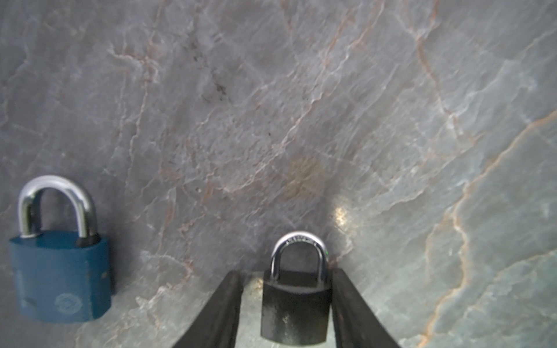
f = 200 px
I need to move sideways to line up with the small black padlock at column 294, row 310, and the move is 0.6cm to the right.
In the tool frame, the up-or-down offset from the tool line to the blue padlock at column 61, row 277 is 1.2cm up.
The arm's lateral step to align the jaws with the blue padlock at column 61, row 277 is 9.4cm to the left.
